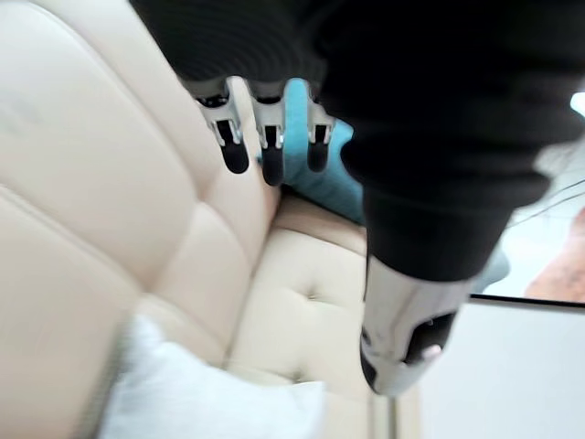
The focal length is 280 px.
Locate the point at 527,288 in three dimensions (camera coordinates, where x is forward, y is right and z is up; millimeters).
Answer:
(1004, 819, -224)

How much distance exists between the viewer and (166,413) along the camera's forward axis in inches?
12.82

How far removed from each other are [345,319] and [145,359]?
493mm

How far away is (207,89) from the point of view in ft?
0.31

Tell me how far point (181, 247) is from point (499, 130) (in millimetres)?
451

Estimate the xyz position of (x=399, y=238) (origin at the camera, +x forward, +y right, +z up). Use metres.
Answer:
(0.066, 0.024, -0.003)

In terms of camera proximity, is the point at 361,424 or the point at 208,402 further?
the point at 361,424

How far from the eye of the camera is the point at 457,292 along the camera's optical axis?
71 mm

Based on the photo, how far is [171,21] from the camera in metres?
0.06

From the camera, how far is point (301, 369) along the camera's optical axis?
630mm

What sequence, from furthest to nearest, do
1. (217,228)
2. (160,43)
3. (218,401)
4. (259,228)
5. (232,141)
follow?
1. (259,228)
2. (217,228)
3. (218,401)
4. (232,141)
5. (160,43)

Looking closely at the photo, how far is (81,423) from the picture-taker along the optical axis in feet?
0.95

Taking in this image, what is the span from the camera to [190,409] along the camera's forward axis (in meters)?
0.34

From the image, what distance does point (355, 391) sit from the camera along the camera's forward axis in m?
0.64

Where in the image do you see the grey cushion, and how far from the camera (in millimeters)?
(200, 402), 346 millimeters

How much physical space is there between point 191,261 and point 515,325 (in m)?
1.00

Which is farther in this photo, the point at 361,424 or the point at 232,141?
the point at 361,424

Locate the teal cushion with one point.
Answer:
(320, 178)
